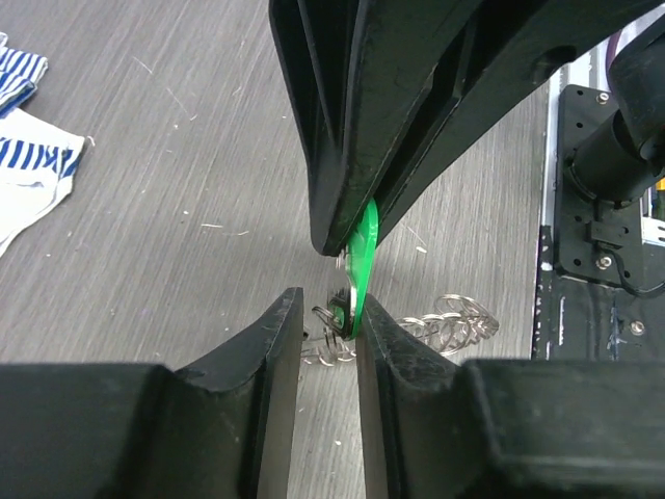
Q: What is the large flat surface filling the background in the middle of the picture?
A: A grey wood-grain tabletop
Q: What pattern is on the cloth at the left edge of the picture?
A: It is white with dark blue stripes.
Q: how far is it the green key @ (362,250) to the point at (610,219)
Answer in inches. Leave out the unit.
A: 12.6
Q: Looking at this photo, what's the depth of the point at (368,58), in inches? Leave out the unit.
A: 2.8
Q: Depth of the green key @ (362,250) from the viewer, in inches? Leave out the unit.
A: 4.5
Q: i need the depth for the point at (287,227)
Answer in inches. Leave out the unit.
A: 13.1
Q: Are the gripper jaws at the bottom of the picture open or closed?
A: They are nearly closed, with only a narrow gap between them.
